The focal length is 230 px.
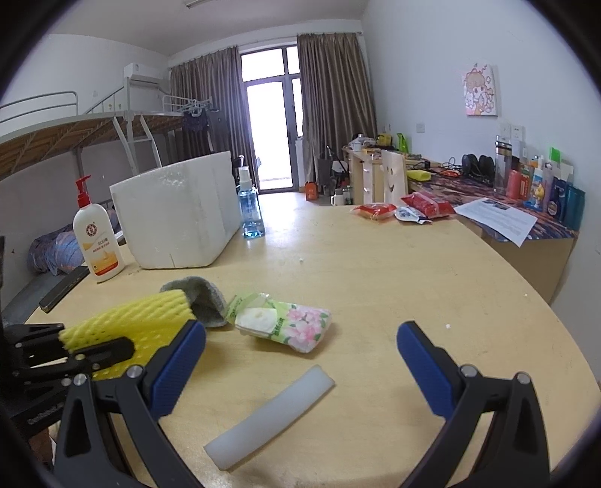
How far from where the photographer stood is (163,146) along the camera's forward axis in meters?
3.039

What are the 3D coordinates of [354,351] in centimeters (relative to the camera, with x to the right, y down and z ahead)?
(4.7, 8.3, 18.4)

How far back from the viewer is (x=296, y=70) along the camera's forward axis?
281.1cm

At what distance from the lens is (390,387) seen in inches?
5.73

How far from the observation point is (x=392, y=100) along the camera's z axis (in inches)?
82.65

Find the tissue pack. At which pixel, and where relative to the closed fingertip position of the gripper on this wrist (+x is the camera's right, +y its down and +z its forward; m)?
(285,325), offset (-0.013, 0.020, 0.051)

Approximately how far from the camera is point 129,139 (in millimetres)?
1355

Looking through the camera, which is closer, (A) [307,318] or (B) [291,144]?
(A) [307,318]

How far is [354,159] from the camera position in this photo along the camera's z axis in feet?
7.545

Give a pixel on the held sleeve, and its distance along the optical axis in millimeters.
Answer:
(132, 323), 127 millimeters

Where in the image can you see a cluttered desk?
(526, 218)

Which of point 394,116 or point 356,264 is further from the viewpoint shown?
point 394,116

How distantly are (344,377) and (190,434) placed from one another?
0.426ft

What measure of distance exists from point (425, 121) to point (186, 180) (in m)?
1.978

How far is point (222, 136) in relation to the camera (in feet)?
10.161

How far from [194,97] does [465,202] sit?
162.60 inches

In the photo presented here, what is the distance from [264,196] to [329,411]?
373.3 cm

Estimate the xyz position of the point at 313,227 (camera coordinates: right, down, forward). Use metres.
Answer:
(0.024, -0.054, 0.434)

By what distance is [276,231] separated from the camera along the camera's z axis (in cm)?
43.0

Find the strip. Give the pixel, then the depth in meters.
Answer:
(270, 416), 0.129 meters

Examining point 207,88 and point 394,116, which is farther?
point 207,88
